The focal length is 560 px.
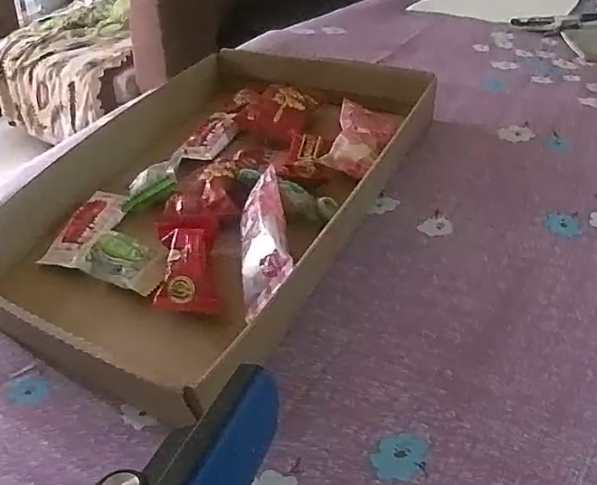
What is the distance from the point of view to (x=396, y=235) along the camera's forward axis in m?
0.310

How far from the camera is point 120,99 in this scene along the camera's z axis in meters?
1.675

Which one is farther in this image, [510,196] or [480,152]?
[480,152]

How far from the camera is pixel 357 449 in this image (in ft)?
0.688

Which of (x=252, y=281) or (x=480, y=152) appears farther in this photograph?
(x=480, y=152)

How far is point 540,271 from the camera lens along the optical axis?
271 mm

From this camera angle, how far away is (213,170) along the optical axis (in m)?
0.343

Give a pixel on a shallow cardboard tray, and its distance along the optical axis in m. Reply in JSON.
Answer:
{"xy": [96, 322], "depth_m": 0.281}

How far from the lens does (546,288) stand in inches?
10.23

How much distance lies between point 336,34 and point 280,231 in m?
0.365

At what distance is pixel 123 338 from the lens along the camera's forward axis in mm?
270

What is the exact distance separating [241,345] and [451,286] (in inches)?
4.51

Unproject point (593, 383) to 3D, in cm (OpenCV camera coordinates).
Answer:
(12.4, 6.3, 21.1)

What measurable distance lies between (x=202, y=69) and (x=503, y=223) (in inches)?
11.51

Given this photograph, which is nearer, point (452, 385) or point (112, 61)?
point (452, 385)

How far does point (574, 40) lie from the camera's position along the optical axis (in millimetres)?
515

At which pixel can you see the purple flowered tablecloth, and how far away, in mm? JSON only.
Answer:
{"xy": [530, 287], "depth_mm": 263}

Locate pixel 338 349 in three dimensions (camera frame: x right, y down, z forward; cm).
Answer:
(1.7, 4.9, 25.2)

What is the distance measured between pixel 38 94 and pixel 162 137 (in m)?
1.924
